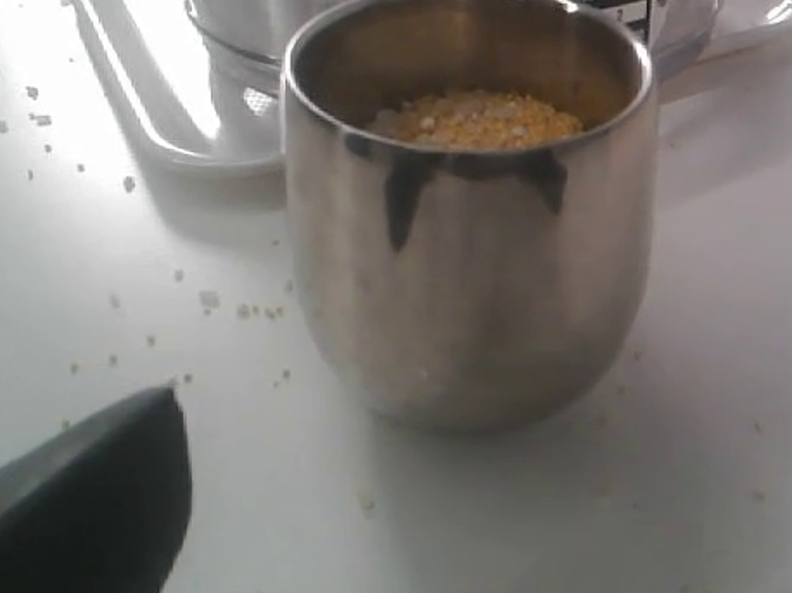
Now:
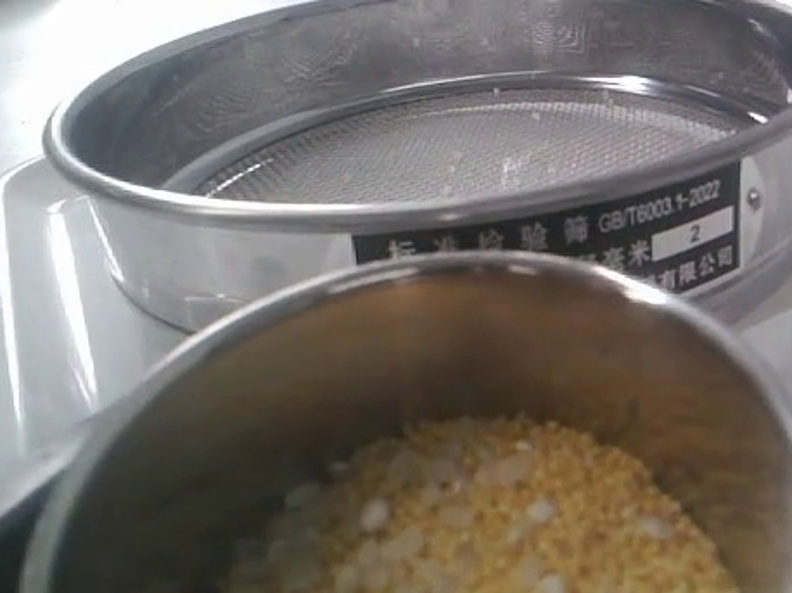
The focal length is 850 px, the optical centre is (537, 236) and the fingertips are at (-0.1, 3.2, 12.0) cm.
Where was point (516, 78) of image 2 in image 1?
out of view
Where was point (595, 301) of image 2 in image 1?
[552, 11]
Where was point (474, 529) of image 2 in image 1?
[482, 134]
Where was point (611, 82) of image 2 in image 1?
out of view
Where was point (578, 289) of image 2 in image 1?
[545, 7]
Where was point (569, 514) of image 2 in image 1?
[533, 133]
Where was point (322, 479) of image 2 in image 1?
[396, 109]
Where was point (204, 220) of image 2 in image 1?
out of view
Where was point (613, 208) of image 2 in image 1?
out of view
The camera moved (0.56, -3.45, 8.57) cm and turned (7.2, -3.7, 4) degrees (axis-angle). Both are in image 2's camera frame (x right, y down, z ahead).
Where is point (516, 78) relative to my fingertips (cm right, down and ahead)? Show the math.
Same point in image 1: out of view, so can't triangulate
Depth ≈ 34.6 cm
Right of the camera = (x - centre x) * depth / focal length = (516 - 537) * 34.6 / 850 = -0.9 cm
Down from the camera = (y - centre y) * depth / focal length = (78 - 236) * 34.6 / 850 = -6.4 cm
Offset = (right, down, depth) - fingertips = (-0.9, -6.4, 34.6) - (-0.1, 3.2, 12.0) = (-0.8, -9.6, 22.6) cm
Is that point where the fingertips would close? no
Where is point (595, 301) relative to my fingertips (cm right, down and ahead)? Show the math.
Same point in image 1: (552, 11)
Lens distortion: small
With the camera's turn undone = (552, 11) rotated by (-7.2, 3.7, -4) degrees = (594, 119)
Disparity in y = 119 - 301 = -182 px
Pixels from centre = 119 - 236 = -117 px
Depth = (focal length * move down - pixels from centre * move ahead) / disparity = (850 * (-3.45) - (-117) * 8.57) / (-182) = (-2932.5 - (-1002.69)) / (-182) = -1929.81 / (-182) = 10.6 cm
Right of the camera = (x - centre x) * depth / focal length = (595 - 537) * 10.6 / 850 = 0.7 cm
Down from the camera = (y - centre y) * depth / focal length = (301 - 236) * 10.6 / 850 = 0.8 cm
Offset = (right, down, depth) - fingertips = (0.7, 0.8, 10.6) - (-0.1, 3.2, 12.0) = (0.8, -2.4, -1.4) cm
Is that point where the fingertips would close? no
